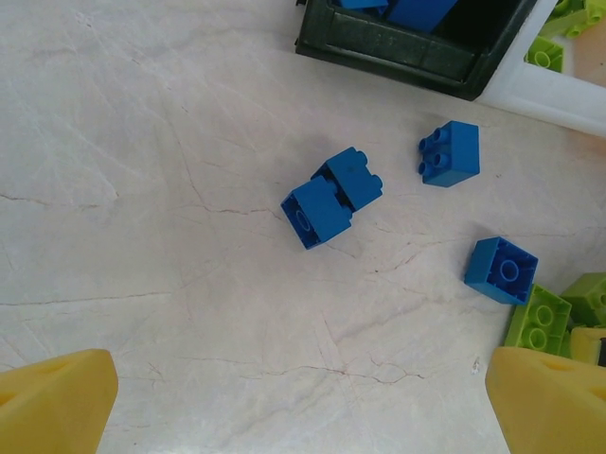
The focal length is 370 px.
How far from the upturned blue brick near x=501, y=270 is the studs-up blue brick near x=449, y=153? 7.8 centimeters.
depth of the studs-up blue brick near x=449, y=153 22.0 centimeters.
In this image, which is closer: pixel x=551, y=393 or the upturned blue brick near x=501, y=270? Pixel x=551, y=393.
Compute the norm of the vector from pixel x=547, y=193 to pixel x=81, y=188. 30.8 centimeters.
